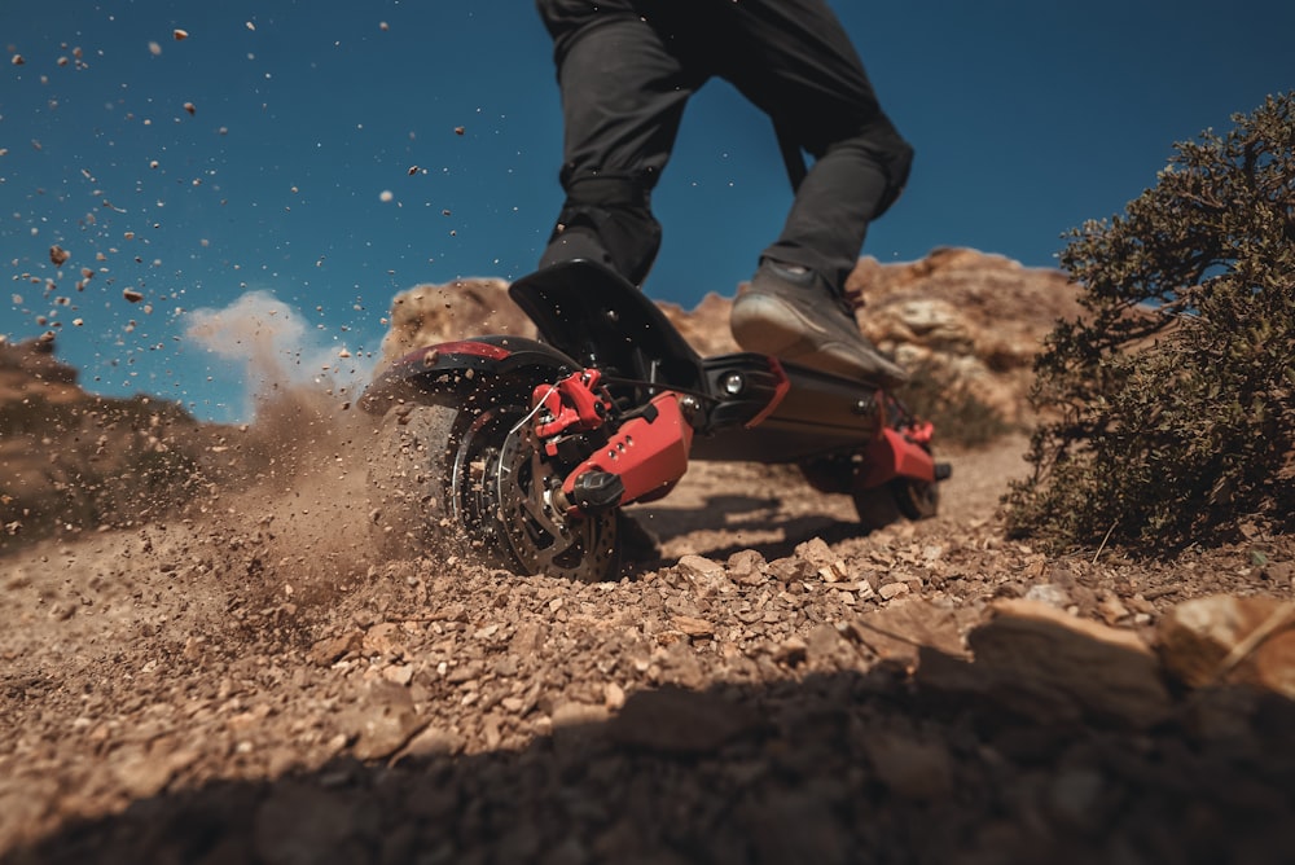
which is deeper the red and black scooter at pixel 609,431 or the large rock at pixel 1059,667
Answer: The red and black scooter is further.
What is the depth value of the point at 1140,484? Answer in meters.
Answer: Looks like 0.956 m.
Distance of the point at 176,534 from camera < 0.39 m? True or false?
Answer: False
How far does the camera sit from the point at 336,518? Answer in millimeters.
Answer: 891 mm.
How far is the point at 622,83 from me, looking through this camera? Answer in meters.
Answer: About 1.028 m.
